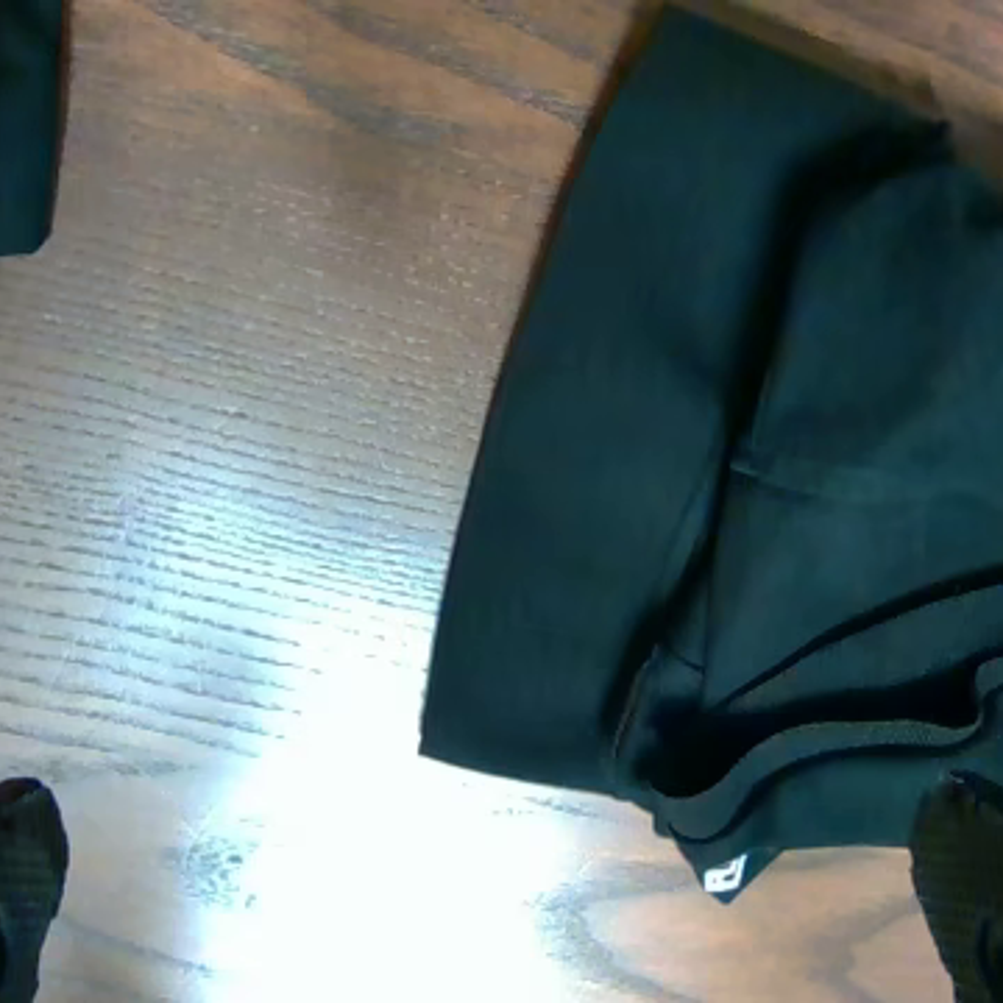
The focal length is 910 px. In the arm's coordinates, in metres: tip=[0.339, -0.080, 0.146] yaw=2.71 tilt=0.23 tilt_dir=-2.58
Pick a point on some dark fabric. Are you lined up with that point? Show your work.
Dark fabric: pixel (920, 516)
Where the gripper would land: (412, 476)
Error right in the picture ~ 0.145 m
Error up in the picture ~ -0.011 m
Picture right, in the arm's axes = (cos(yaw), sin(yaw)) = (cos(2.71), sin(2.71)) = (-0.908, 0.418)
Picture up, in the arm's axes = (-sin(yaw), cos(yaw)) = (-0.418, -0.908)
Move = error right * picture right + error up * picture up = 0.145 * (-0.908, 0.418) + (-0.011) * (-0.418, -0.908) = (-0.127, 0.071) m
Target = tip + move = (0.339, -0.080) + (-0.127, 0.071) = (0.212, -0.009) m
Length of the move = sqrt((-0.127)**2 + 0.071**2) = 0.145 m
Lined up (within 0.02 m)? 0.145 >= 0.02, so no
